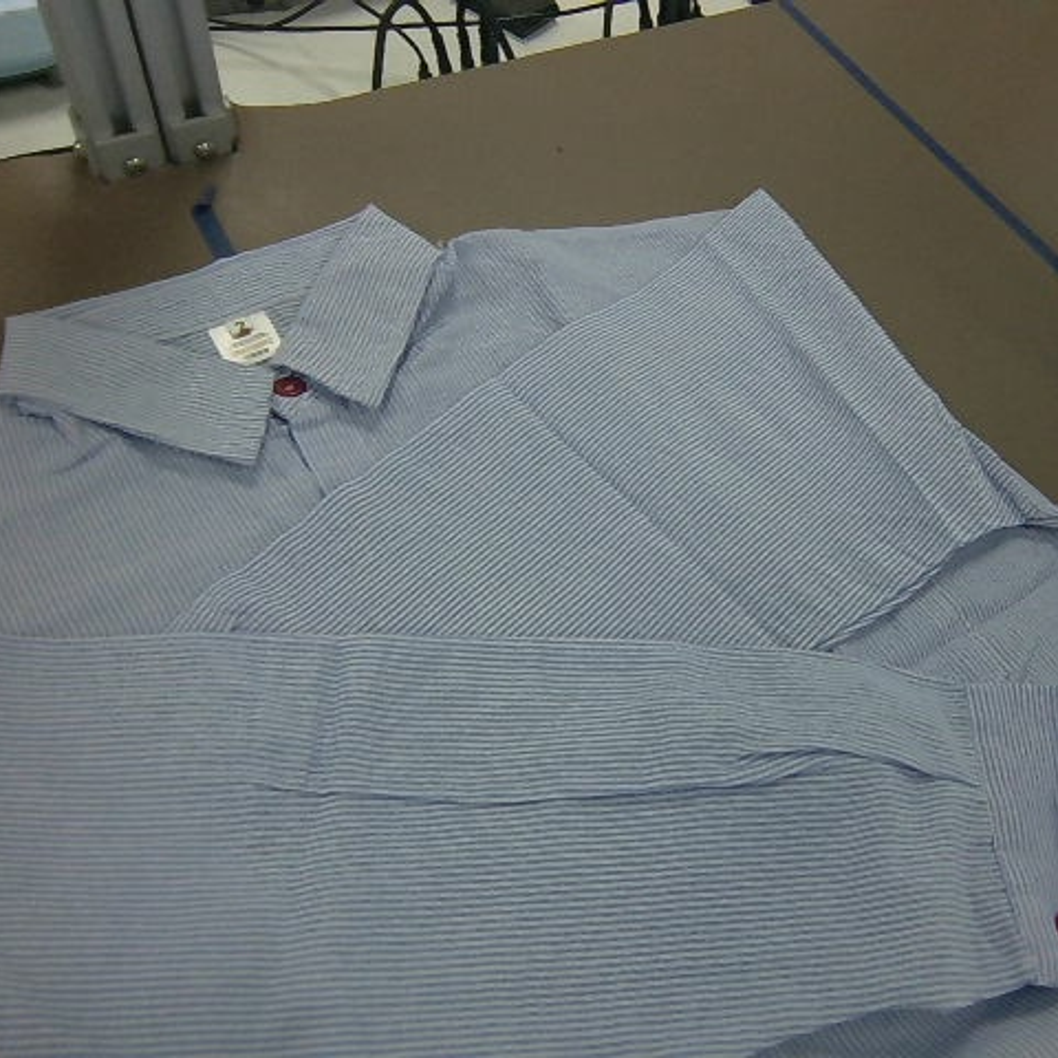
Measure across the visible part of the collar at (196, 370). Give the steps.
Real span ≈ 15.1 cm
Opposite edges: (67, 410), (420, 301)
Span in the image = sqrt((420 - 67)^2 + (410 - 301)^2) = 369 px
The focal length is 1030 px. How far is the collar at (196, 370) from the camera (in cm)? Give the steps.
Distance = focal length * real span / span in the image = 1030 * 15.1 / 369 = 42.1 cm
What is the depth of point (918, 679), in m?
0.405
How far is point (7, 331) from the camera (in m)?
0.421
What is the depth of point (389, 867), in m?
0.332
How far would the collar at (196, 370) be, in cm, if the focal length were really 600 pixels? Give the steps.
Distance = focal length * real span / span in the image = 600 * 15.1 / 369 = 24.6 cm
